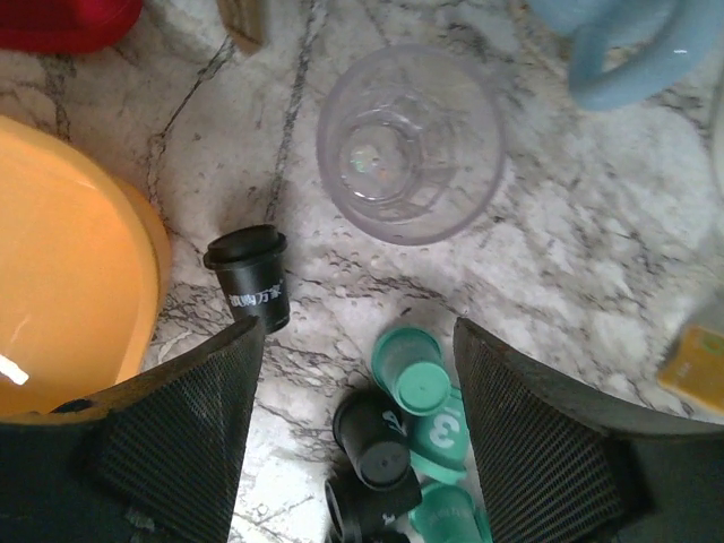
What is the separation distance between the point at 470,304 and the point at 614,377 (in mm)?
101

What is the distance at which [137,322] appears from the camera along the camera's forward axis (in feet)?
0.491

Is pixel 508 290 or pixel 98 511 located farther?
pixel 508 290

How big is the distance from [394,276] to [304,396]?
0.076m

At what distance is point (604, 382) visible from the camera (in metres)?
0.252

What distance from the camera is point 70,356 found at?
0.202 m

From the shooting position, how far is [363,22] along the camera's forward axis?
0.662 ft

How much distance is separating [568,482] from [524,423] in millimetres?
18

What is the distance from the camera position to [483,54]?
0.212 meters

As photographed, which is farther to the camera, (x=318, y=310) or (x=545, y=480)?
(x=318, y=310)

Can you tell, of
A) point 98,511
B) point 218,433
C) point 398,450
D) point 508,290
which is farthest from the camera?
point 508,290

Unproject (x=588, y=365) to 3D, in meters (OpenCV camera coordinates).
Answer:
(0.128, 0.052, 0.248)

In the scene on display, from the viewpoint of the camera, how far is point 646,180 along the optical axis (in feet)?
0.771

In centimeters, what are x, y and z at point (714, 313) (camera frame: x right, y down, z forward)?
(20.5, 2.4, 25.5)

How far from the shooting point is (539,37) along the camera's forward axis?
0.213 metres

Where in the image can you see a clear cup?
[411,141]

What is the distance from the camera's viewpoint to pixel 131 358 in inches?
5.98

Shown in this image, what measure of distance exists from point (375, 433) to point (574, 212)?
152mm
